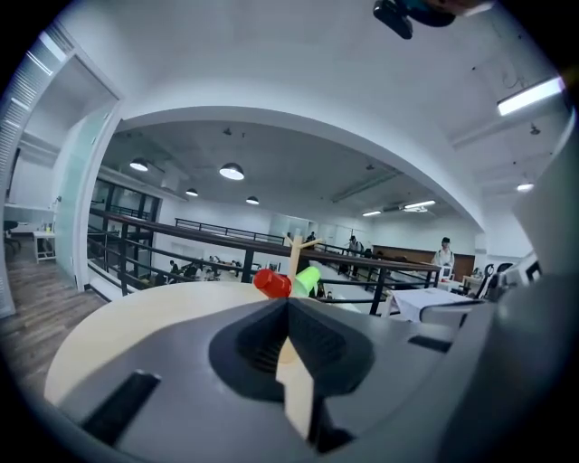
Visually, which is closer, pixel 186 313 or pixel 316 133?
pixel 186 313

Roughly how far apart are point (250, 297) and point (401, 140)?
1.991 metres

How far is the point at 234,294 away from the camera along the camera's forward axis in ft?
1.924

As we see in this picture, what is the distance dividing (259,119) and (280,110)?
21.7cm

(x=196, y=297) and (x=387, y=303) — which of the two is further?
(x=387, y=303)

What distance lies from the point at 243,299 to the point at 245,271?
43.2 centimetres

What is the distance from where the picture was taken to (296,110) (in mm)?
909

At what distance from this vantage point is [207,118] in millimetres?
950

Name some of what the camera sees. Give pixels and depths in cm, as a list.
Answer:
- red cup (272, 283): 28.6 cm

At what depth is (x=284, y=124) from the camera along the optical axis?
1.025 meters

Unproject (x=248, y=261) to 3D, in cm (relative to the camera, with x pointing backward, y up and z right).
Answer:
(-98.6, -22.9, -29.2)

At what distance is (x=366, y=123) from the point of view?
100.2 centimetres

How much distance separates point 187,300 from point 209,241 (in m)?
0.563

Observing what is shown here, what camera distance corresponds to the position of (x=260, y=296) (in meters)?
0.631

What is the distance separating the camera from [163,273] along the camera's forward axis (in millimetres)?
864

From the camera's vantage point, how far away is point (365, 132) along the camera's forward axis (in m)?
0.990

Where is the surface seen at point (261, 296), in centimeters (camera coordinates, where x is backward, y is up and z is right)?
(-63.5, -32.4, -12.6)
